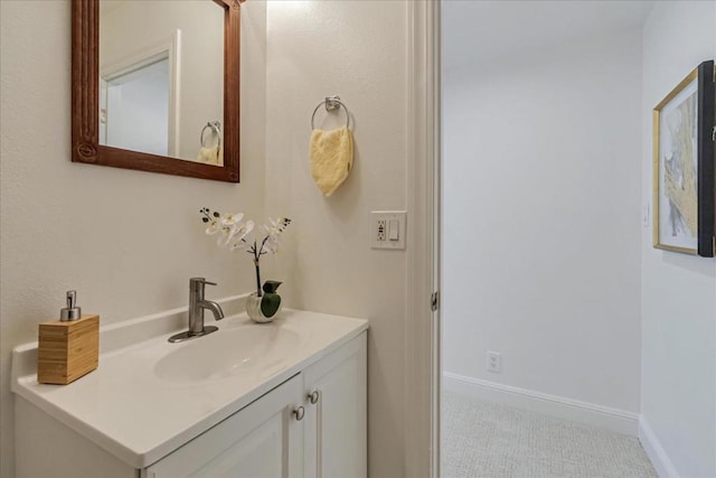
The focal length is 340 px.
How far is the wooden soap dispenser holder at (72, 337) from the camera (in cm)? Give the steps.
Endpoints: (69, 290), (66, 384)
True size ≈ 20.1 cm
Size in pixels = √((69 - 66)² + (384 - 290)²) = 94 px
Distance from the camera = focal length × true size / size in pixels = 340 × 20.1 / 94 = 72.7 cm
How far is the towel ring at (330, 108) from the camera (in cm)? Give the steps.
Endpoints: (311, 116), (351, 116)
True size ≈ 14.9 cm
Size in pixels = 351 - 311 = 40 px
Distance from the camera = focal length × true size / size in pixels = 340 × 14.9 / 40 = 126.7 cm
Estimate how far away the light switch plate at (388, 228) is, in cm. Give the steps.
Endpoints: (388, 210), (388, 249)
True size ≈ 13.3 cm
Size in pixels = 249 - 210 = 39 px
Distance from the camera = focal length × true size / size in pixels = 340 × 13.3 / 39 = 115.9 cm
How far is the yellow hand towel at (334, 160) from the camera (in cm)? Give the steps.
Endpoints: (320, 129), (328, 196)
True size ≈ 24.6 cm
Size in pixels = √((328 - 320)² + (196 - 129)²) = 67 px
Distance from the camera = focal length × true size / size in pixels = 340 × 24.6 / 67 = 124.8 cm
